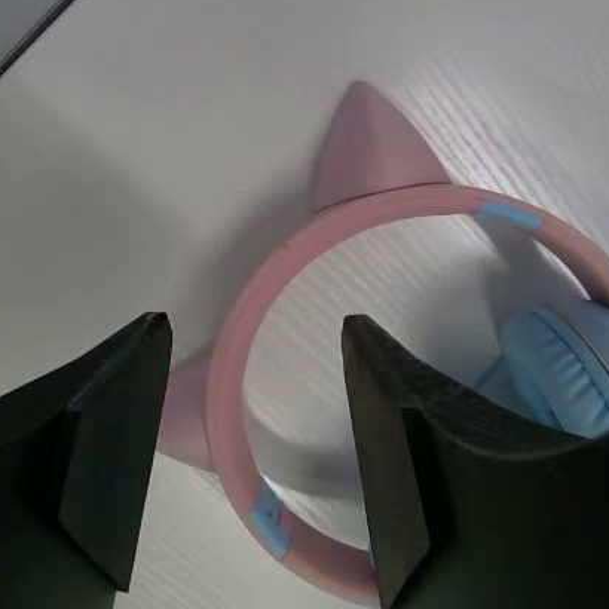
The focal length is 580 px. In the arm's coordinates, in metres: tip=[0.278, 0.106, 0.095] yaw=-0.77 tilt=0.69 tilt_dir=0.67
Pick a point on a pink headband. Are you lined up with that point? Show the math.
Pink headband: pixel (382, 177)
Where the gripper would land, going straight down: (239, 258)
Offset right in the image ≈ 0.057 m
Offset up in the image ≈ 0.032 m
Image right, in the arm's axes = (cos(yaw), sin(yaw)) = (cos(-0.77), sin(-0.77)) = (0.718, -0.696)
Image up, in the arm's axes = (-sin(yaw), cos(yaw)) = (0.696, 0.718)
Move = offset right × image right + offset up × image up = 0.057 × (0.718, -0.696) + 0.032 × (0.696, 0.718) = (0.063, -0.017) m
New position = tip + move = (0.278, 0.106) + (0.063, -0.017) = (0.341, 0.089) m
Length of the move = √(0.063² + (-0.017)²) = 0.065 m
Lined up (within 0.02 m)? 0.065 ≥ 0.02, so no
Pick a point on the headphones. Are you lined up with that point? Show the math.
Headphones: pixel (600, 363)
Where the gripper would land, going straight down: (239, 258)
Offset right in the image ≈ 0.116 m
Offset up in the image ≈ -0.027 m
Image right, in the arm's axes = (cos(yaw), sin(yaw)) = (cos(-0.77), sin(-0.77)) = (0.718, -0.696)
Image up, in the arm's axes = (-sin(yaw), cos(yaw)) = (0.696, 0.718)
Move = offset right × image right + offset up × image up = 0.116 × (0.718, -0.696) + (-0.027) × (0.696, 0.718) = (0.064, -0.100) m
New position = tip + move = (0.278, 0.106) + (0.064, -0.100) = (0.342, 0.006) m
Length of the move = √(0.064² + (-0.100)²) = 0.119 m
Lined up (within 0.02 m)? 0.119 ≥ 0.02, so no
